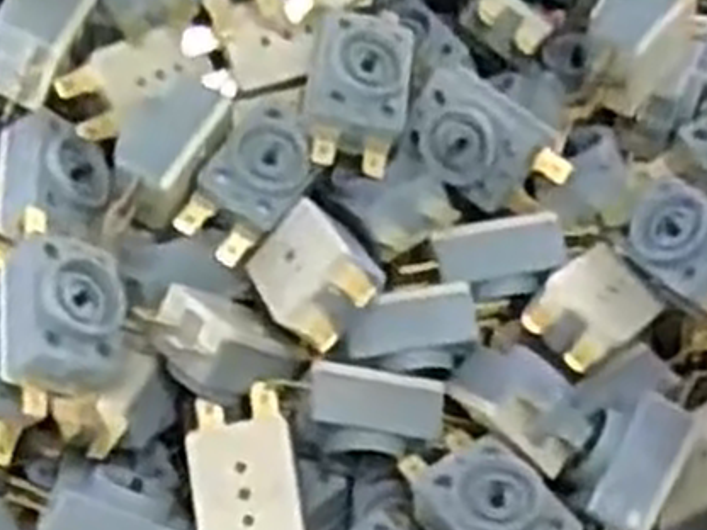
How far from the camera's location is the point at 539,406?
0.34m

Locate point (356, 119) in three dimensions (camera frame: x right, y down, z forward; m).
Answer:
(0.001, -0.041, 0.385)

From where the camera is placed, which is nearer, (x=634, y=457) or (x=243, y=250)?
(x=634, y=457)

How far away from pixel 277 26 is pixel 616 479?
0.548ft

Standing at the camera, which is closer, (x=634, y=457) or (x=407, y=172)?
(x=634, y=457)

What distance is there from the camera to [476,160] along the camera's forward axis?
1.293 feet

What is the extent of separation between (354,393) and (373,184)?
6.3 cm

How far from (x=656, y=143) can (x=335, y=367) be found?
143mm

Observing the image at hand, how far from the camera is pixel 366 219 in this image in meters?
0.39

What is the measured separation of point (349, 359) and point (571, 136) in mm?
104

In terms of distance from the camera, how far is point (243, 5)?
0.41 meters

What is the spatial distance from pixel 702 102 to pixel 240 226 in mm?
158

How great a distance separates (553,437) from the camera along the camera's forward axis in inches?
13.68

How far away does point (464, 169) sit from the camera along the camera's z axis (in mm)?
394

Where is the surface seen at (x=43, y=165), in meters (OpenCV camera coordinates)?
(-0.087, -0.028, 0.377)

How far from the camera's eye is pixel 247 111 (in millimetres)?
397

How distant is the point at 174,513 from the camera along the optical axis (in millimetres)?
354

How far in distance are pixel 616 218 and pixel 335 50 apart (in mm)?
95

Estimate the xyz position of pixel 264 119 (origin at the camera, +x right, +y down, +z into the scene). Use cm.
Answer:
(-2.6, -4.2, 39.6)

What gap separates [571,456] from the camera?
13.77 inches
